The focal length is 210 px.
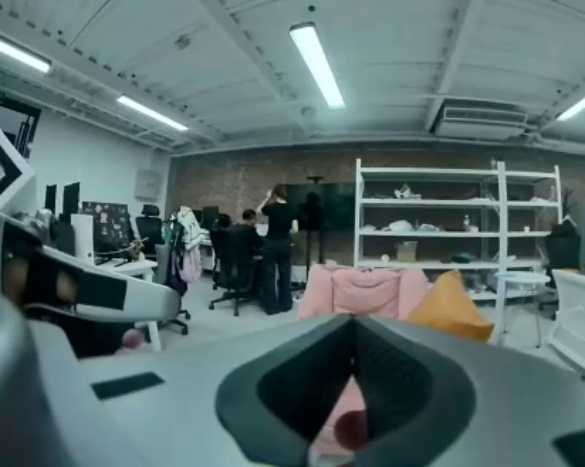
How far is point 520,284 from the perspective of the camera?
6.095 ft

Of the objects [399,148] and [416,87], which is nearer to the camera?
[416,87]

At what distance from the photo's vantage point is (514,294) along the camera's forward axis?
1807 mm

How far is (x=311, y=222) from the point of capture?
10.349 feet

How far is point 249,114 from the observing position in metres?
3.38

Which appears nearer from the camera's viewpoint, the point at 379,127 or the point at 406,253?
the point at 406,253

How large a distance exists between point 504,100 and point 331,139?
104.02 inches

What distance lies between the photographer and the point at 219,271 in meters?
2.67

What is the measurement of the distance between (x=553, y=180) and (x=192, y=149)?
7.13 meters

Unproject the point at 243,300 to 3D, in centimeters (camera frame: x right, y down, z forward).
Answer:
(-70.0, 92.6, 307.2)

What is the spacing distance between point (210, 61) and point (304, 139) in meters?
1.93

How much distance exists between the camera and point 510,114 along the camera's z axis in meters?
1.59

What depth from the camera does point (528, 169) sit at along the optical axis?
2.00 m

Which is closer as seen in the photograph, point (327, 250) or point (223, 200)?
point (327, 250)

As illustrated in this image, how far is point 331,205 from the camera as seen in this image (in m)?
3.03

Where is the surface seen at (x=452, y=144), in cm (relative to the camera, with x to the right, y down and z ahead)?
(248.0, -141.9, 257.8)

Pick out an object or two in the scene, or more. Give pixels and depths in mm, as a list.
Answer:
- cushion (450, 308): 501 mm
- armchair (361, 293): 1082 mm

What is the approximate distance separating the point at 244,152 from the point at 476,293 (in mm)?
4581
